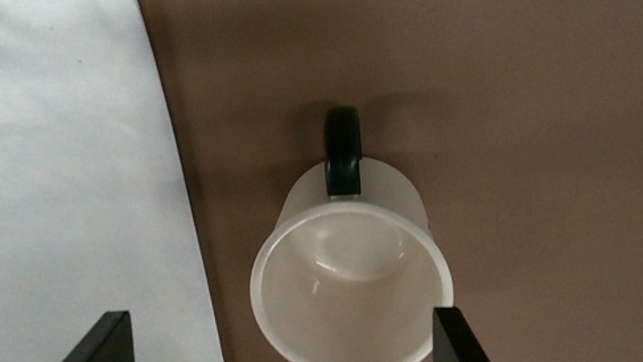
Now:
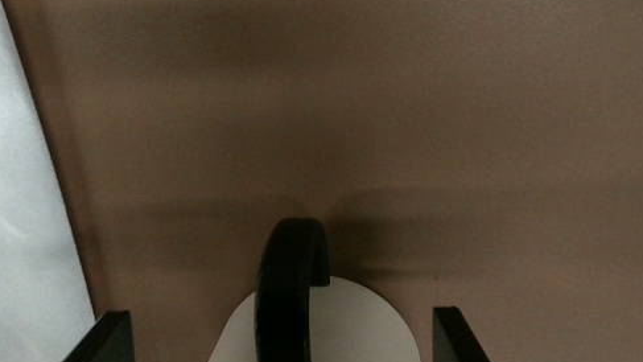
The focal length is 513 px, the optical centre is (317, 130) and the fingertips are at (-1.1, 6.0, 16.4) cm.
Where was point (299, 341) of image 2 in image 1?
[353, 166]
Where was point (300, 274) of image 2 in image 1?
[351, 132]
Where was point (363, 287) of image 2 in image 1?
[385, 163]
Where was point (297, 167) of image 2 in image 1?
[338, 79]
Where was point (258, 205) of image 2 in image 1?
[311, 108]
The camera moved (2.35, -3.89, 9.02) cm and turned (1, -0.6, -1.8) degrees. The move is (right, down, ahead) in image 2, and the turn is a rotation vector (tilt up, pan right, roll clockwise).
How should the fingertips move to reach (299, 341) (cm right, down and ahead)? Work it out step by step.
In image 1: (353, 166)
Lens distortion: small
Corrected for the turn = (353, 166) rotated by (-1, 0.6, 1.8) degrees = (357, 176)
Parallax in y = 176 − 341 = -165 px
Pixels from centre = 176 − 130 = 46 px
Depth = (focal length × move down − pixels from centre × move ahead) / parallax = (513 × (-3.89) − 46 × 9.02) / (-165) = (-1995.57 − 414.92) / (-165) = -2410.49 / (-165) = 14.6 cm
Right of the camera = (x − centre x) × depth / focal length = (299 − 317) × 14.6 / 513 = -0.5 cm
Down from the camera = (y − centre y) × depth / focal length = (341 − 130) × 14.6 / 513 = 6.0 cm
From the fingertips = (right, down, depth) − fingertips = (-0.5, 6.0, 14.6) − (-1.1, 6.0, 16.4) = (0.6, 0.0, -1.8) cm
Would the fingertips close on that exact spot? yes
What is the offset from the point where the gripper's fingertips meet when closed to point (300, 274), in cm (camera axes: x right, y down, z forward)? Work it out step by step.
In image 1: (351, 132)
Lens distortion: small
Corrected for the turn = (351, 132) rotated by (-1, 0.6, 1.8) degrees = (356, 142)
Parallax in y = 142 − 274 = -132 px
Pixels from centre = 142 − 130 = 12 px
Depth = (focal length × move down − pixels from centre × move ahead) / parallax = (513 × (-3.89) − 12 × 9.02) / (-132) = (-1995.57 − 108.24) / (-132) = -2103.81 / (-132) = 15.9 cm
Right of the camera = (x − centre x) × depth / focal length = (300 − 317) × 15.9 / 513 = -0.5 cm
Down from the camera = (y − centre y) × depth / focal length = (274 − 130) × 15.9 / 513 = 4.5 cm
From the fingertips = (right, down, depth) − fingertips = (-0.5, 4.5, 15.9) − (-1.1, 6.0, 16.4) = (0.6, -1.5, -0.5) cm
Would the fingertips close on that exact spot? maybe
